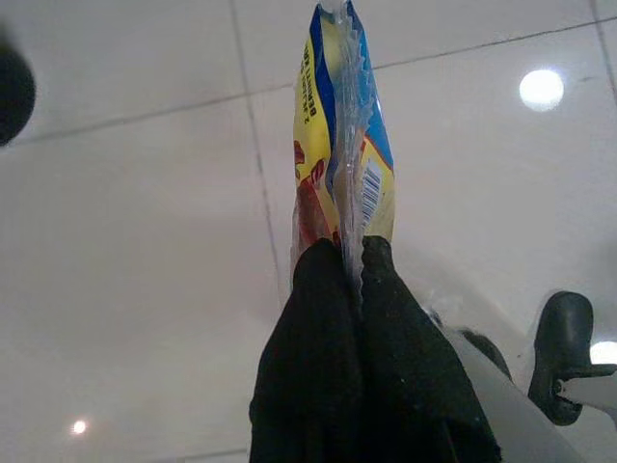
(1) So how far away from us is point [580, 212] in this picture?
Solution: approximately 55.8 cm
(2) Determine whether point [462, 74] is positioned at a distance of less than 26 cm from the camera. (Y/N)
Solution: N
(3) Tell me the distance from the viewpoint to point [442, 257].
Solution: approximately 57.8 cm
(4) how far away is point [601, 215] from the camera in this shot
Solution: approximately 55.6 cm
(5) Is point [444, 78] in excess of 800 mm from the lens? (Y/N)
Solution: N
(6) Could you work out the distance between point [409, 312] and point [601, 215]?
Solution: approximately 63.0 cm
